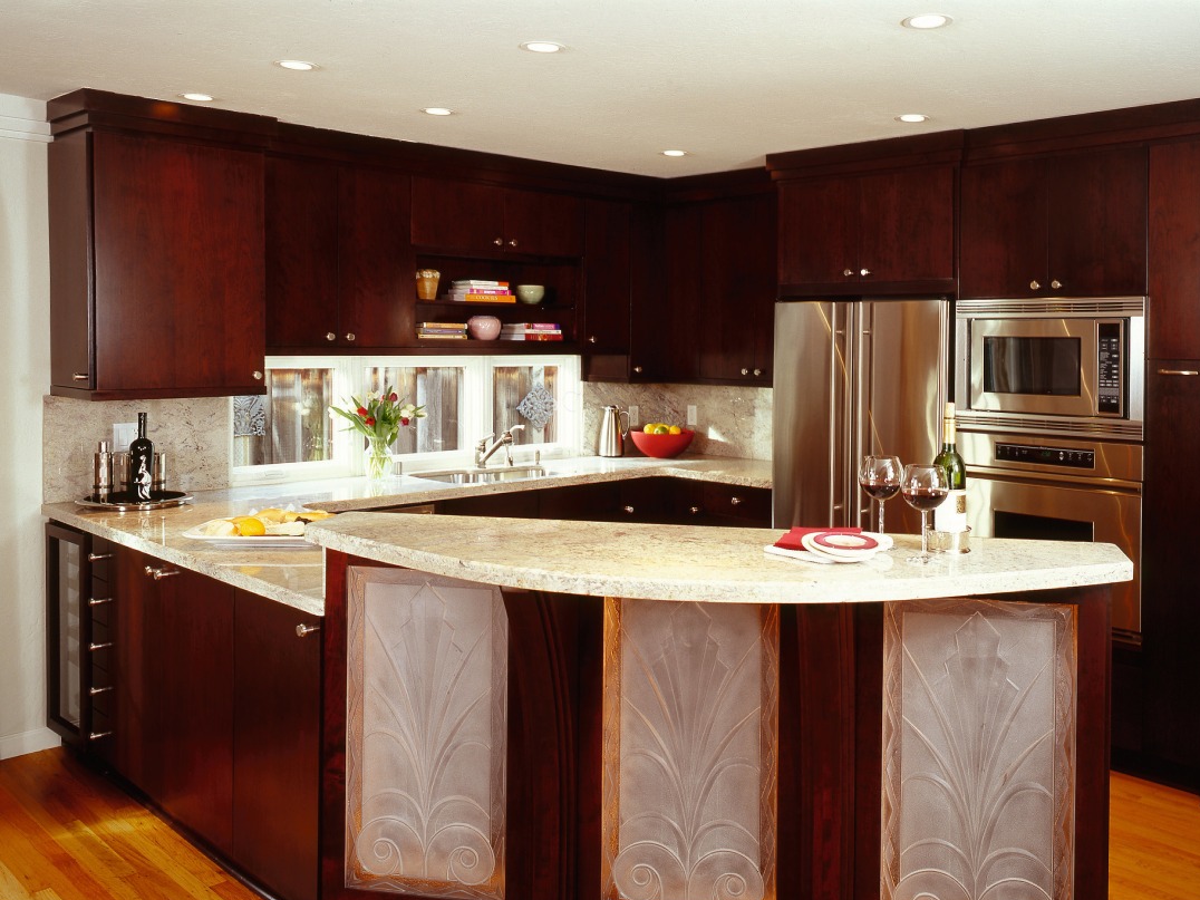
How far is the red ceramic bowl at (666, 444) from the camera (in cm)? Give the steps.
Edge pixels: (629, 435), (695, 433)
Physical span ≈ 32.5 cm
Span in pixels = sqrt((695 - 629)^2 + (435 - 433)^2) = 66 px
Focal length ≈ 1260 px
Distance from the camera = focal length * physical span / span in pixels = 1260 * 32.5 / 66 = 620.5 cm
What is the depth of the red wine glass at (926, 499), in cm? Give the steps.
Edge pixels: (907, 466), (928, 557)
Physical span ≈ 19.2 cm
Span in pixels = sqrt((928 - 907)^2 + (557 - 466)^2) = 93 px
Distance from the camera = focal length * physical span / span in pixels = 1260 * 19.2 / 93 = 260.1 cm
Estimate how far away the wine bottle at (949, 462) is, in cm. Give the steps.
Edge pixels: (952, 402), (952, 538)
Physical span ≈ 29.0 cm
Span in pixels = 538 - 402 = 136 px
Distance from the camera = focal length * physical span / span in pixels = 1260 * 29.0 / 136 = 268.7 cm
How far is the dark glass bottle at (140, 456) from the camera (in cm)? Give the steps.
Edge pixels: (143, 411), (140, 501)
Physical span ≈ 32.4 cm
Span in pixels = sqrt((143 - 140)^2 + (501 - 411)^2) = 90 px
Distance from the camera = focal length * physical span / span in pixels = 1260 * 32.4 / 90 = 453.6 cm
